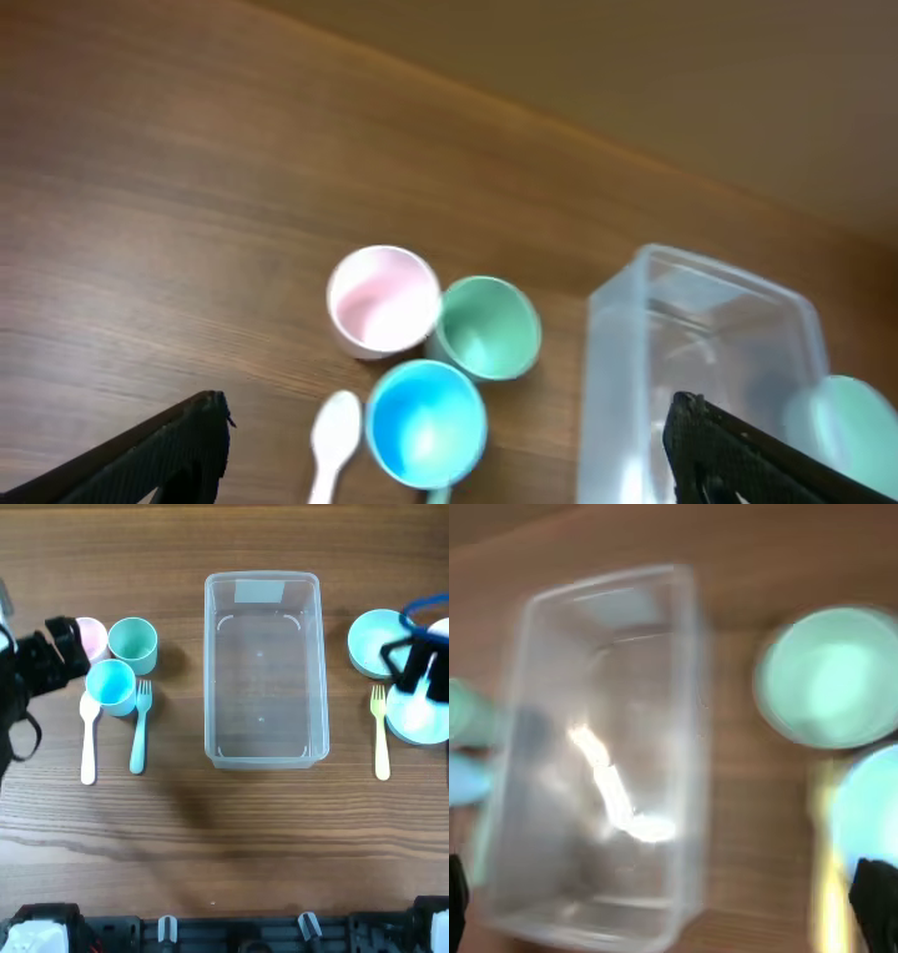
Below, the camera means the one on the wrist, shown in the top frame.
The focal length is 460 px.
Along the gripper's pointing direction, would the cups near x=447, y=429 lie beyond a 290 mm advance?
no

